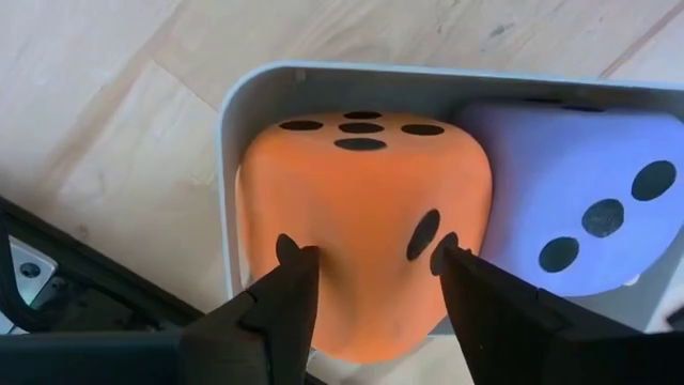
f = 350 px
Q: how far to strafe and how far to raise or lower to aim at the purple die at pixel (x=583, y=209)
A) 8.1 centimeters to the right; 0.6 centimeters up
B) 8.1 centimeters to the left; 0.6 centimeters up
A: A)
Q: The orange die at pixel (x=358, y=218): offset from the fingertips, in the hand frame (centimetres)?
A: 0.6 centimeters to the left; 1.4 centimeters up; 0.2 centimeters back
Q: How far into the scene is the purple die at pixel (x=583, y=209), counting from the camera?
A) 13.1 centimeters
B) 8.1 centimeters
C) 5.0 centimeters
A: A)
